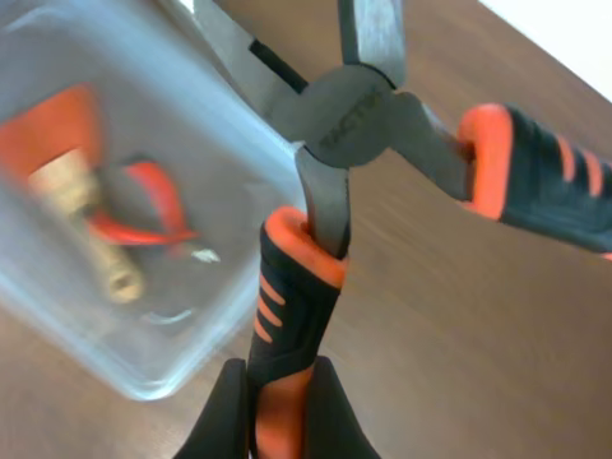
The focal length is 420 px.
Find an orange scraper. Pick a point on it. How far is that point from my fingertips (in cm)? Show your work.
Where the fingertips would meet: at (268, 380), depth ≈ 9.5 cm
Orange scraper: at (41, 148), depth ≈ 34.5 cm
Forward = object depth − fingertip depth = 34.5 − 9.5 = 25.0 cm
Right of the fingertips ≈ -19.1 cm
Down from the fingertips ≈ -10.2 cm
Straight-line distance = √(forward² + right² + down²) = √(25.0² + (-19.1)² + (-10.2)²) = 33.1 cm
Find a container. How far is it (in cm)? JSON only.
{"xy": [22, 49], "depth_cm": 35.5}
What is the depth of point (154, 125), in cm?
36.1
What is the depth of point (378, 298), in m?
0.368
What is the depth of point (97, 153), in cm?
35.5
